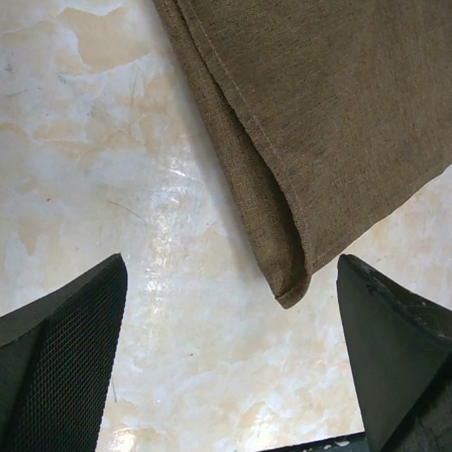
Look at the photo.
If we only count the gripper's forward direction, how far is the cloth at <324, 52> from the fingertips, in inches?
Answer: 6.4in
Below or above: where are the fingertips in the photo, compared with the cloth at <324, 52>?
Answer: below
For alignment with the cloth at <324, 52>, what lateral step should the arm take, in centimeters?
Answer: right by 5.6cm
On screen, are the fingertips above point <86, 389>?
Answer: yes
